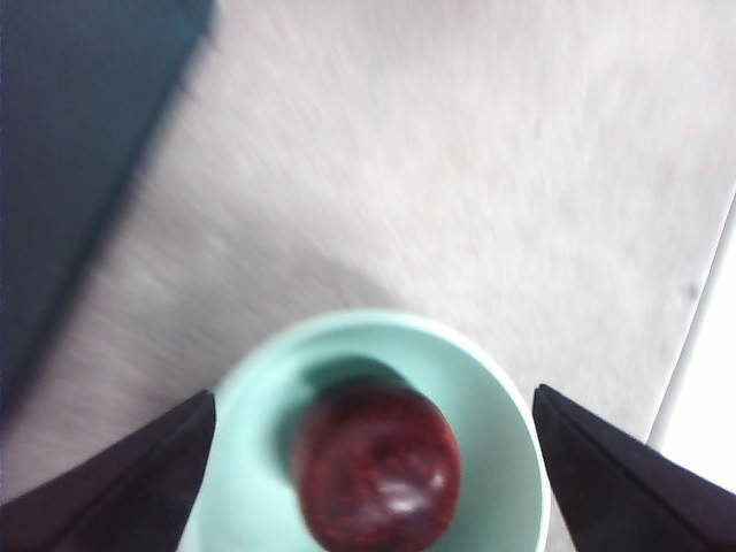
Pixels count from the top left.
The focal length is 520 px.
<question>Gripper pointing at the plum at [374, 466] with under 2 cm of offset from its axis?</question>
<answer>no</answer>
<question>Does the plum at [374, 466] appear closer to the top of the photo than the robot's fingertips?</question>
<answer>no</answer>
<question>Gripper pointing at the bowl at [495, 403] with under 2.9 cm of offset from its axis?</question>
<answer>no</answer>
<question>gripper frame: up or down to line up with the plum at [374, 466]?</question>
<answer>down</answer>
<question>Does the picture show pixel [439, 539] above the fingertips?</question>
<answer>no</answer>
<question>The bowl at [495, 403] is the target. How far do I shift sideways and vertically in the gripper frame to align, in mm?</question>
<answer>41 mm to the right, 37 mm down</answer>
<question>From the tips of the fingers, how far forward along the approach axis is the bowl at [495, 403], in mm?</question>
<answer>55 mm</answer>
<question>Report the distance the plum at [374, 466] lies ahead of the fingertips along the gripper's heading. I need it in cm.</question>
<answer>3 cm</answer>
